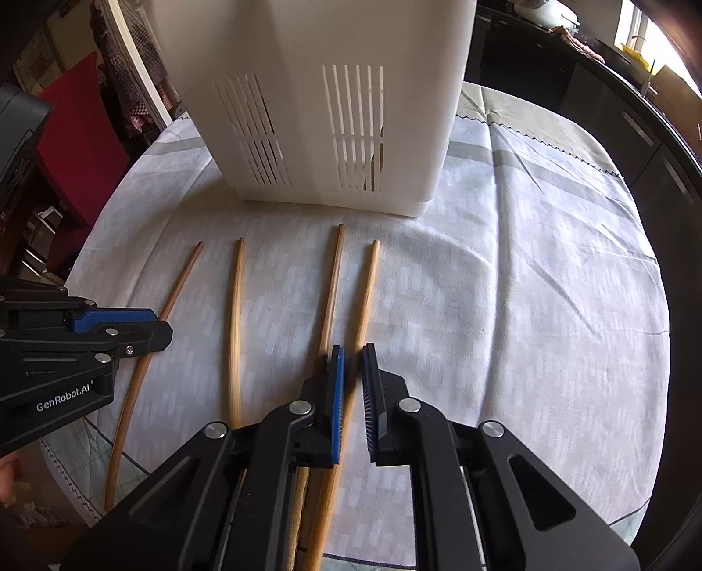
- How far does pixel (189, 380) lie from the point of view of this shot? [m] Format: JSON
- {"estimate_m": 0.129}
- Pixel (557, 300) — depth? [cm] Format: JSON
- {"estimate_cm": 13.0}
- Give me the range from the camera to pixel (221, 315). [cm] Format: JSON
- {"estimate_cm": 14.4}
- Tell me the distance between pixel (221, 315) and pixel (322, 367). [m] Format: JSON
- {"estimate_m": 0.067}
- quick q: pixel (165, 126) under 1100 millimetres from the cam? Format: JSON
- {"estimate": true}
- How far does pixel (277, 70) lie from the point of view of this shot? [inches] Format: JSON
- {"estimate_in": 3.1}
